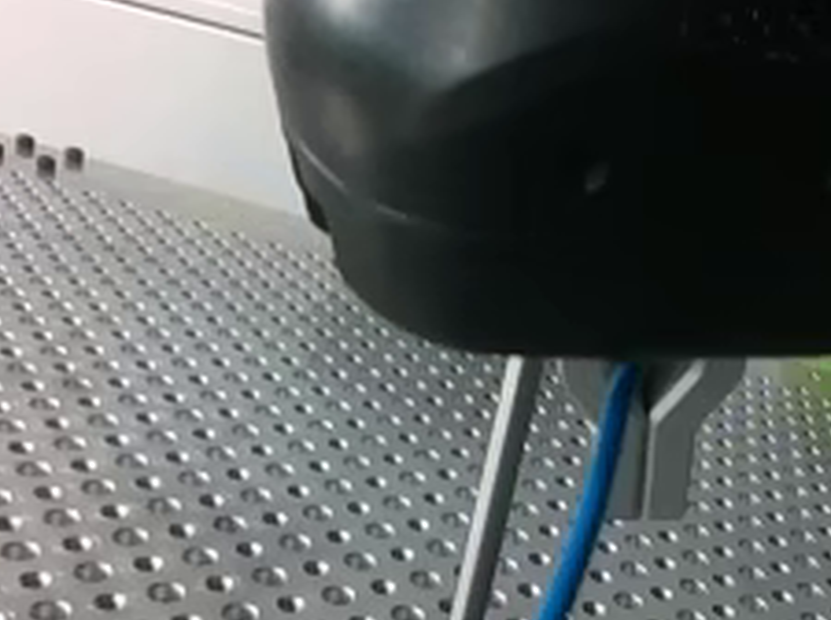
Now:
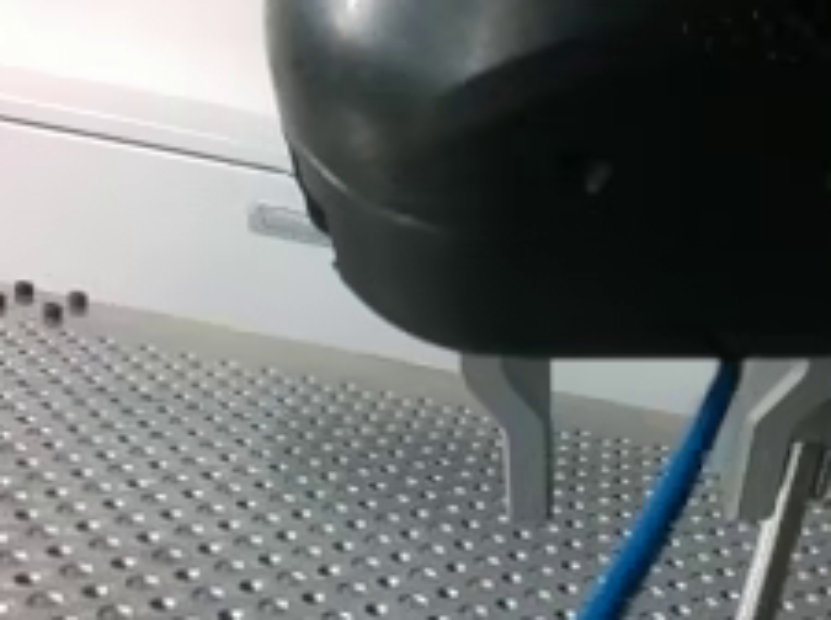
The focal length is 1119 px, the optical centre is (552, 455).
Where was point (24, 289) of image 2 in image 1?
[25, 142]
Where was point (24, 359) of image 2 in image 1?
[3, 204]
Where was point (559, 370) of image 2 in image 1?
hidden
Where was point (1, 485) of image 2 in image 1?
out of view
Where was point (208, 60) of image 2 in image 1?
out of view
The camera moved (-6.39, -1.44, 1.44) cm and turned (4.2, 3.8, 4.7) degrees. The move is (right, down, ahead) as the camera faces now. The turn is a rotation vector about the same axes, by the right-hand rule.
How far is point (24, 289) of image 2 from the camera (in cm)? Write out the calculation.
Match in image 1: (25, 142)
Lens distortion: small
With the camera's turn undone = (25, 142) rotated by (-4.2, -3.8, -4.7) degrees = (-80, 267)
Disparity in x = -80 − 24 = -104 px
Pixels from centre = -80 − 552 = -632 px
Depth = (focal length × move right − pixels from centre × move ahead) ÷ disparity = (1119 × (-6.39) − (-632) × 1.44) ÷ (-104) = (-7150.41 − (-910.08)) ÷ (-104) = -6240.33 ÷ (-104) = 60.0 cm
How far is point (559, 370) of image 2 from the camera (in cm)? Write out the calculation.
Match in image 1: hidden, so can't triangulate
Estimated depth ≈ 105.8 cm
